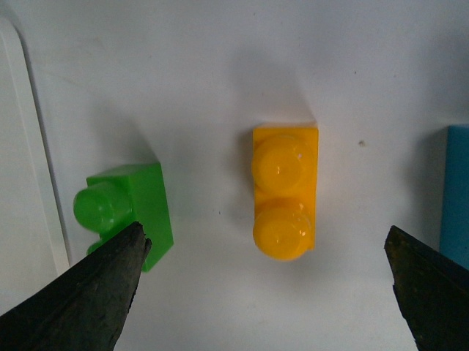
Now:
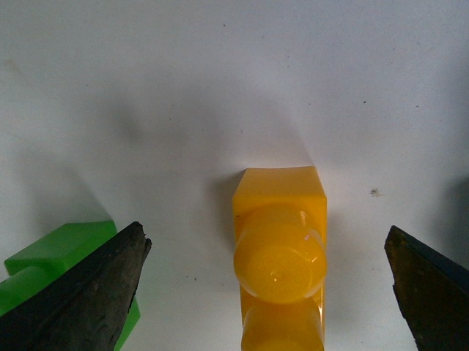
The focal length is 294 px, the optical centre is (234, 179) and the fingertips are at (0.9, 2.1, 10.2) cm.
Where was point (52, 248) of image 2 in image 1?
[118, 173]
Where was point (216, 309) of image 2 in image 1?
[235, 240]
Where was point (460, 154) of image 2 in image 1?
[427, 114]
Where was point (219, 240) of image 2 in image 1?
[241, 180]
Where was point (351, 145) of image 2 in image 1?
[344, 106]
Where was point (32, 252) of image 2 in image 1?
[104, 174]
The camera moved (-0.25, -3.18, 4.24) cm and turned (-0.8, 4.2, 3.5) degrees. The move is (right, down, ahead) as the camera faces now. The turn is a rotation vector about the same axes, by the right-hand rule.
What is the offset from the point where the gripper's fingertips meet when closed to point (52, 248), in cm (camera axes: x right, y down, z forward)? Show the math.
Same point in image 1: (118, 173)
Lens distortion: small
With the camera's turn undone = (118, 173) rotated by (0.8, -4.2, -3.5) degrees = (92, 177)
Shift in y = 177 - 248 = -71 px
Pixels from centre = 177 - 179 = -2 px
Depth = (focal length * move down - pixels from centre * move ahead) / shift = (294 * (-3.18) - (-2) * 4.24) / (-71) = (-934.92 - (-8.48)) / (-71) = -926.44 / (-71) = 13.0 cm
Right of the camera = (x - centre x) * depth / focal length = (52 - 234) * 13.0 / 294 = -8.0 cm
Down from the camera = (y - centre y) * depth / focal length = (248 - 179) * 13.0 / 294 = 3.1 cm
Offset = (right, down, depth) - fingertips = (-8.0, 3.1, 13.0) - (0.9, 2.1, 10.2) = (-8.9, 1.0, 2.8) cm
Would closing now pinch that exact spot? no
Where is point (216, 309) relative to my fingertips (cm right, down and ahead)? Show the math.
Same point in image 1: (235, 240)
Lens distortion: small
With the camera's turn undone = (235, 240) rotated by (0.8, -4.2, -3.5) degrees = (217, 236)
Shift in y = 236 - 309 = -73 px
Pixels from centre = 236 - 179 = 57 px
Depth = (focal length * move down - pixels from centre * move ahead) / shift = (294 * (-3.18) - 57 * 4.24) / (-73) = (-934.92 - 241.68) / (-73) = -1176.6 / (-73) = 16.1 cm
Right of the camera = (x - centre x) * depth / focal length = (216 - 234) * 16.1 / 294 = -1.0 cm
Down from the camera = (y - centre y) * depth / focal length = (309 - 179) * 16.1 / 294 = 7.1 cm
Offset = (right, down, depth) - fingertips = (-1.0, 7.1, 16.1) - (0.9, 2.1, 10.2) = (-1.9, 5.0, 5.9) cm
Would closing now pinch that exact spot? no
